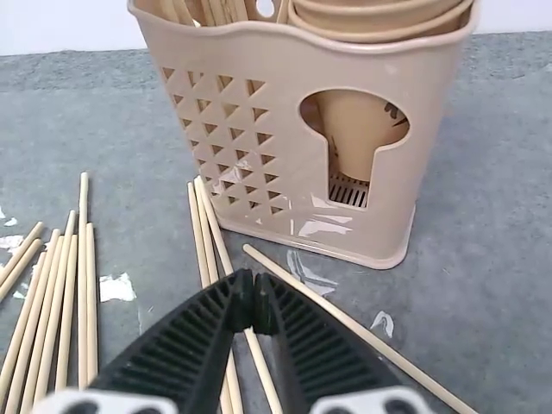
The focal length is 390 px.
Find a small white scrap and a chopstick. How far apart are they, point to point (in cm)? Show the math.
Small white scrap: pixel (384, 319), depth ≈ 23.3 cm
Chopstick: pixel (255, 349), depth ≈ 22.7 cm
Offset in the image plane ≈ 7.8 cm
Depth offset = 23.3 - 22.7 = 0.6 cm
Distance = √(offset in the image plane² + depth offset²) = √(7.8² + 0.6²) = 7.8 cm
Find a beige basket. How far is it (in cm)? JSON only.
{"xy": [277, 191], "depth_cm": 23.1}
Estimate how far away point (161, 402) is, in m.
0.074
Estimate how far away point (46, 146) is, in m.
0.369
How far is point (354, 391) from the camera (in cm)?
7.9
